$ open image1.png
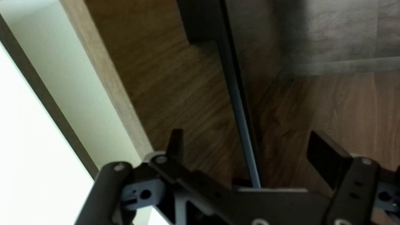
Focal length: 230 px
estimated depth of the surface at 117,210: 83mm
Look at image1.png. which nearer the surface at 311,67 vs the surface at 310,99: the surface at 310,99
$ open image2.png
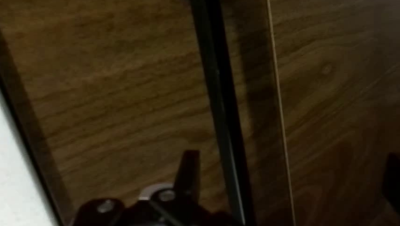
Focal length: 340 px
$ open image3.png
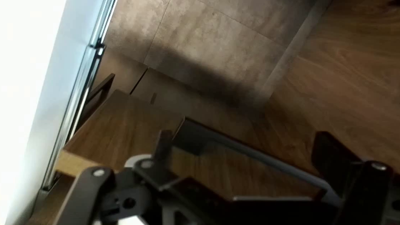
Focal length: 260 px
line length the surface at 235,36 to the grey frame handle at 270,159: 752mm
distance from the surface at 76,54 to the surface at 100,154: 99mm
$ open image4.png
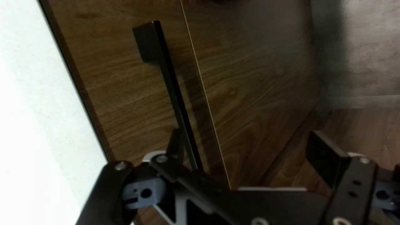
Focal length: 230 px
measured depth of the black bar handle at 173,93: 232mm
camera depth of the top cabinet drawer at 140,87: 237mm
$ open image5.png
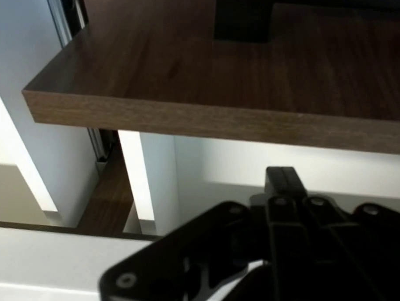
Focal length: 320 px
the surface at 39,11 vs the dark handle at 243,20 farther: the surface at 39,11
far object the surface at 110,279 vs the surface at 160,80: the surface at 160,80
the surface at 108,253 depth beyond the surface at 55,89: 59mm
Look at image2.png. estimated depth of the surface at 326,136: 290mm
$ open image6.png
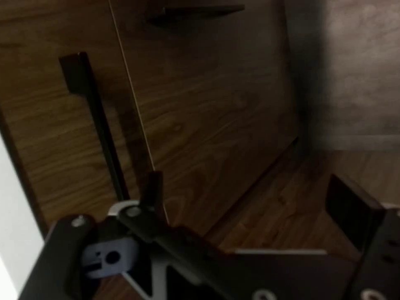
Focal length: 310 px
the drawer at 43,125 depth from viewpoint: 276mm
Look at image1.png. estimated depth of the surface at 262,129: 594mm
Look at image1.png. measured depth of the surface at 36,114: 199mm
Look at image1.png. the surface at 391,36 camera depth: 707mm
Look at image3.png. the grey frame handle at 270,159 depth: 289mm
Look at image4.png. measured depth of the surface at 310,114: 690mm
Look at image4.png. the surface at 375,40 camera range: 707mm
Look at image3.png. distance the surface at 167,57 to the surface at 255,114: 405mm
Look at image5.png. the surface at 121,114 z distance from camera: 160mm
